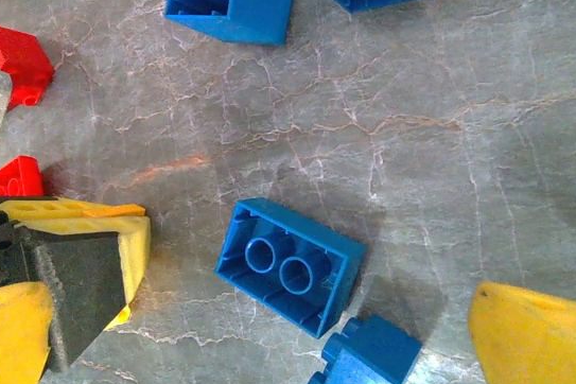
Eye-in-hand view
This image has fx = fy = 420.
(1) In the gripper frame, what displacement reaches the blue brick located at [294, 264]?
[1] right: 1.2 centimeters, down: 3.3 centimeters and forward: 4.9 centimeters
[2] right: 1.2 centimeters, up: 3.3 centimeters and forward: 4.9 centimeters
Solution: 1
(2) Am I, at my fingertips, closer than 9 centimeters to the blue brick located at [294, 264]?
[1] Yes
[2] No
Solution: 1
